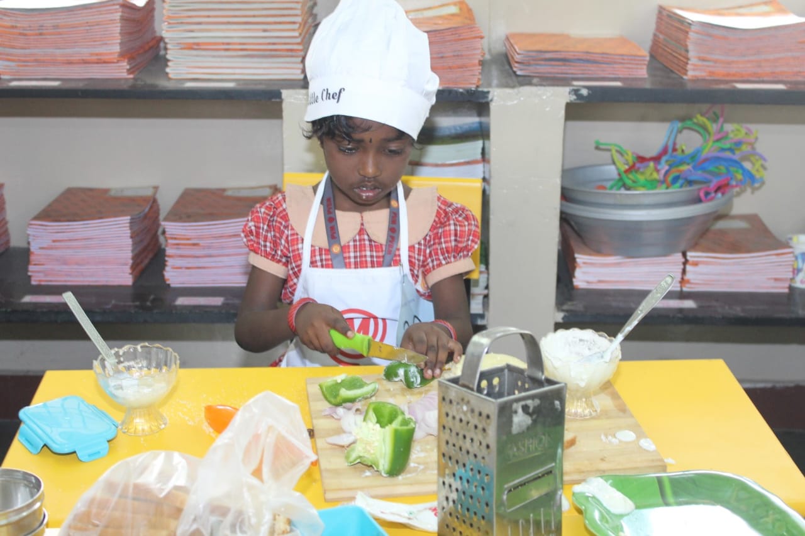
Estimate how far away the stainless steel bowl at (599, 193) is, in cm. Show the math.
Opposite edges: (561, 186), (703, 186)
True size ≈ 36.8 cm
Apparent size = 703 - 561 = 142 px
Focal length ≈ 890 px
Depth = focal length · true size / apparent size = 890 · 36.8 / 142 = 230.6 cm
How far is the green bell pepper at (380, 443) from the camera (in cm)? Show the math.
Opposite edges: (394, 404), (372, 468)
True size ≈ 8.9 cm
Apparent size = √((394 - 372)² + (468 - 404)²) = 68 px
Depth = focal length · true size / apparent size = 890 · 8.9 / 68 = 116.5 cm
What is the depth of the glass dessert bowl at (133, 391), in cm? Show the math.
Opposite edges: (136, 344), (136, 435)
True size ≈ 13.3 cm
Apparent size = 435 - 344 = 91 px
Depth = focal length · true size / apparent size = 890 · 13.3 / 91 = 130.1 cm
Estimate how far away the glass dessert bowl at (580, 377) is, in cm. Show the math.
Opposite edges: (580, 328), (580, 418)
True size ≈ 13.4 cm
Apparent size = 418 - 328 = 90 px
Depth = focal length · true size / apparent size = 890 · 13.4 / 90 = 132.5 cm
